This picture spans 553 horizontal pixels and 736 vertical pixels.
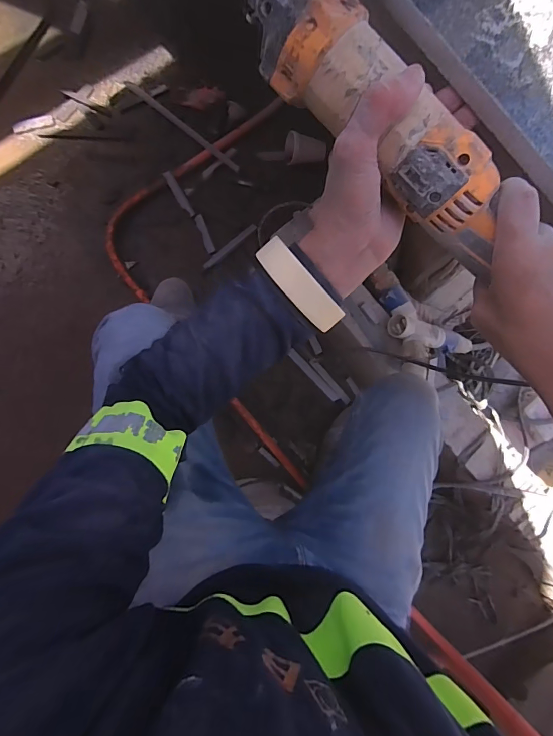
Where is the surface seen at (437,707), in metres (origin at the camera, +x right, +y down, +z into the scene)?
(0.092, 0.191, 0.233)

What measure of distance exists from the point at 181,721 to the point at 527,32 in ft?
1.50

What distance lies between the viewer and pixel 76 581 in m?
0.20

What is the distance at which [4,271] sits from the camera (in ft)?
2.95

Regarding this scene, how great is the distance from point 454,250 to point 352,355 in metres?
0.70

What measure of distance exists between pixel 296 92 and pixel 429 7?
4.30 inches

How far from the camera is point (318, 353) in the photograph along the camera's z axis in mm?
993

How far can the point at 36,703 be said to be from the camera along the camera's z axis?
0.532ft

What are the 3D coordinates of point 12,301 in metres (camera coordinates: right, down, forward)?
(-0.612, -0.158, 0.902)

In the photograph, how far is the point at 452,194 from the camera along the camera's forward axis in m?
0.25

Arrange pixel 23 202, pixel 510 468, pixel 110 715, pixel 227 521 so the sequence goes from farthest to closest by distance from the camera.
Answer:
1. pixel 23 202
2. pixel 510 468
3. pixel 227 521
4. pixel 110 715

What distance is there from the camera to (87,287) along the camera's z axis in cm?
93.3

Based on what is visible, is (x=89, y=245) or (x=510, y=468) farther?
(x=89, y=245)

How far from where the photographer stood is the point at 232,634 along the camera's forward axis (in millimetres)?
243

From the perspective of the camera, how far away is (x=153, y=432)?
0.31 metres

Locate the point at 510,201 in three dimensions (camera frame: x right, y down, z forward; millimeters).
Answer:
(161, -115, 249)

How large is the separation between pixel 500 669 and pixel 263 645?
114.7 centimetres

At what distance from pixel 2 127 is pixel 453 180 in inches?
45.60

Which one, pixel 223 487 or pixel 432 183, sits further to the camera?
pixel 223 487

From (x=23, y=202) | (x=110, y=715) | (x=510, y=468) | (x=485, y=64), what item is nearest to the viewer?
(x=110, y=715)

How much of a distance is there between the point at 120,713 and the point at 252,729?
0.186ft

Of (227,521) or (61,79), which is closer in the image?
(227,521)

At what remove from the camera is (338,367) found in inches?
39.44
